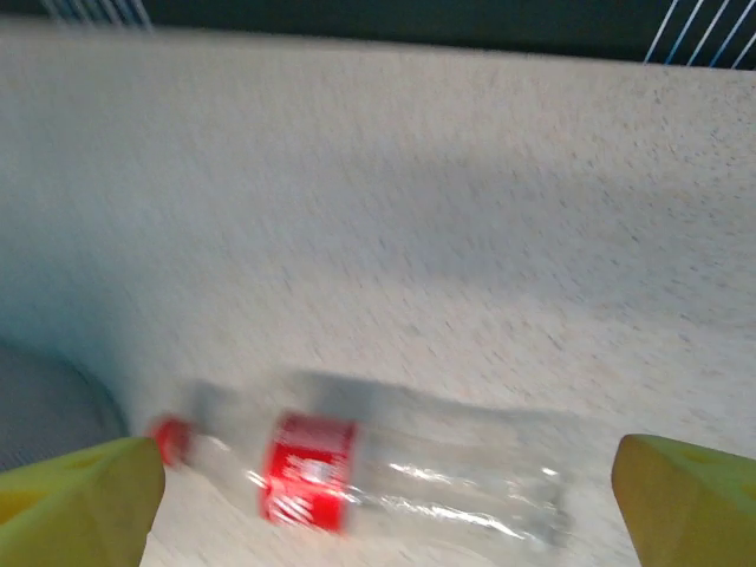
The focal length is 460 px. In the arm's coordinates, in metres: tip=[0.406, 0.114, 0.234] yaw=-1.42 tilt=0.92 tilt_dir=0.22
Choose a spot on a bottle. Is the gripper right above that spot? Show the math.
Bottle: pixel (343, 477)
Going straight down, the gripper lands at: (418, 497)
Error right in the image: about -0.039 m
Error up in the image: about 0.008 m
Image right, in the arm's axes = (cos(yaw), sin(yaw)) = (cos(-1.42), sin(-1.42)) = (0.150, -0.989)
Image up, in the arm's axes = (-sin(yaw), cos(yaw)) = (0.989, 0.150)
Move = error right * image right + error up * image up = -0.039 * (0.150, -0.989) + 0.008 * (0.989, 0.150) = (0.002, 0.040) m
New position = tip + move = (0.406, 0.114) + (0.002, 0.040) = (0.408, 0.154) m
Distance to move = sqrt(0.002^2 + 0.040^2) = 0.040 m
Lined up (within 0.02 m)? 0.040 >= 0.02, so no
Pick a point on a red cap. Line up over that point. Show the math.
Red cap: pixel (171, 431)
Going straight down, the gripper lands at: (418, 497)
Error right in the image: about -0.159 m
Error up in the image: about 0.039 m
Image right, in the arm's axes = (cos(yaw), sin(yaw)) = (cos(-1.42), sin(-1.42)) = (0.150, -0.989)
Image up, in the arm's axes = (-sin(yaw), cos(yaw)) = (0.989, 0.150)
Move = error right * image right + error up * image up = -0.159 * (0.150, -0.989) + 0.039 * (0.989, 0.150) = (0.015, 0.163) m
New position = tip + move = (0.406, 0.114) + (0.015, 0.163) = (0.421, 0.277) m
Distance to move = sqrt(0.015^2 + 0.163^2) = 0.164 m
Lined up already (within 0.02 m)? 0.164 >= 0.02, so no
